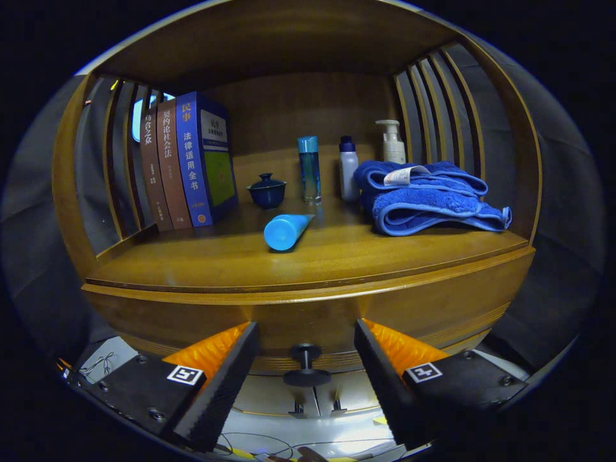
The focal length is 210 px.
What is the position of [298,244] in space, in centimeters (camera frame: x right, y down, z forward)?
(-1.0, 1.5, 20.4)

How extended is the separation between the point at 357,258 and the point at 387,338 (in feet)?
0.257

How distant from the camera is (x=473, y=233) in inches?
6.99

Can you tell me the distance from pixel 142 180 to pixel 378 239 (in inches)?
14.99

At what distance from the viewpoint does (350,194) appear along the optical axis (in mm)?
365

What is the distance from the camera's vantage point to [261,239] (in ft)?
0.754

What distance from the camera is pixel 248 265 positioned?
0.170 meters

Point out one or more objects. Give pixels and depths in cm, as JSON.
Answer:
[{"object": "countertop", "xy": [212, 269], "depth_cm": 16.5}, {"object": "light blue tube", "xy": [285, 231], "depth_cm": 18.7}, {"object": "small dark lidded cup", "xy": [267, 190], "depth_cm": 34.7}, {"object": "folded blue towel", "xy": [427, 196], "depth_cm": 17.8}, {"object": "pump bottle", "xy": [391, 142], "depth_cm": 35.1}]

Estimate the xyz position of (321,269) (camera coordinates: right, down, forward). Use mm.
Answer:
(10, 33, 153)

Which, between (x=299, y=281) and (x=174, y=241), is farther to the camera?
(x=174, y=241)

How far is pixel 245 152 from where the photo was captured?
0.431 meters

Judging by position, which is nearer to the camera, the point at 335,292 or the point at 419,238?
the point at 335,292

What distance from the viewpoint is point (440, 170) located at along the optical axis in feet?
0.673

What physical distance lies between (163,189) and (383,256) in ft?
1.135

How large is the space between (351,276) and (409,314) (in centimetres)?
5.6

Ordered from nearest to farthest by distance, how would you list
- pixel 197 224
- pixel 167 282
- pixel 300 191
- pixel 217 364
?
pixel 217 364 → pixel 167 282 → pixel 197 224 → pixel 300 191

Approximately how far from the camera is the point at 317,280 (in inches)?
5.42

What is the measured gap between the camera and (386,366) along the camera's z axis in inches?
2.88
